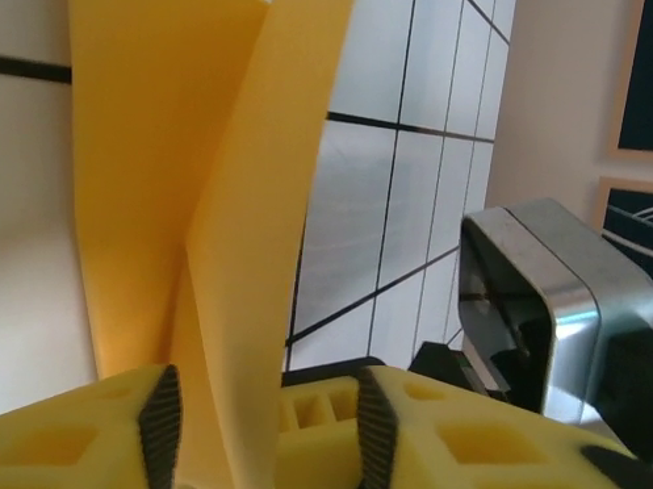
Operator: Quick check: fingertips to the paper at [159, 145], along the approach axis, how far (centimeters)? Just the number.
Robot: 6.4
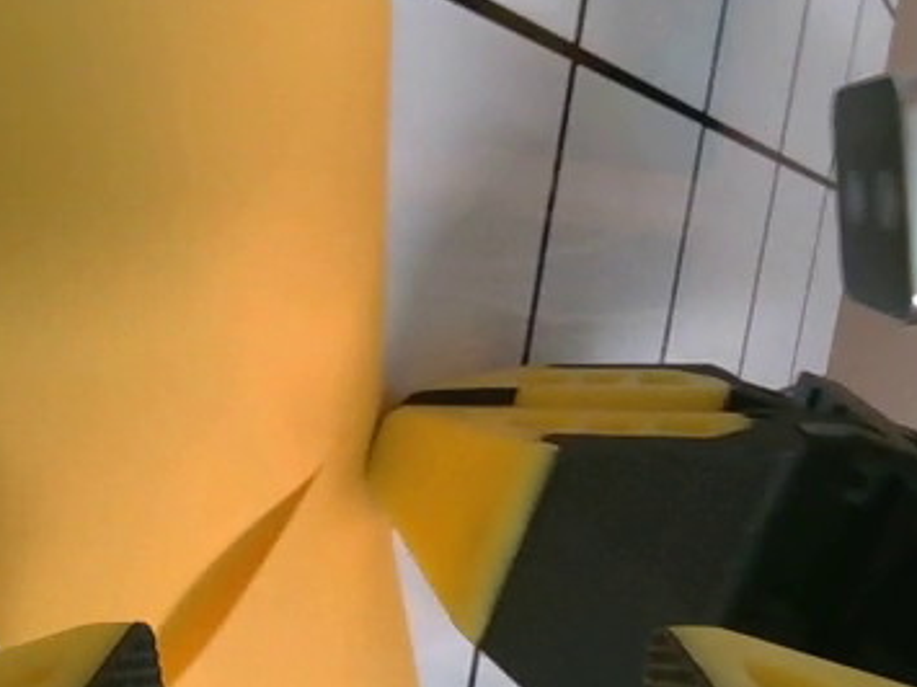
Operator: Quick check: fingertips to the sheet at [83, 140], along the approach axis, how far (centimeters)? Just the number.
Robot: 4.6
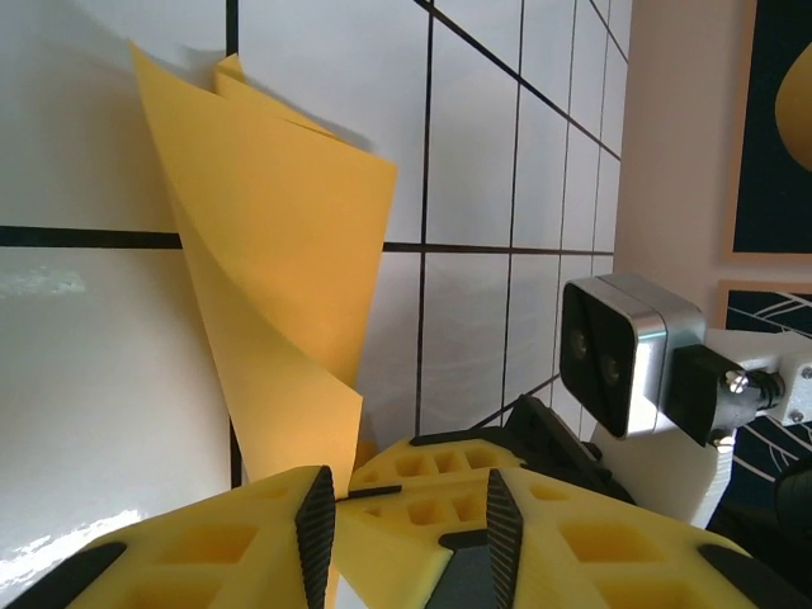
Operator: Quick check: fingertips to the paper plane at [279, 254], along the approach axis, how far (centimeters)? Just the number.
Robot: 7.1
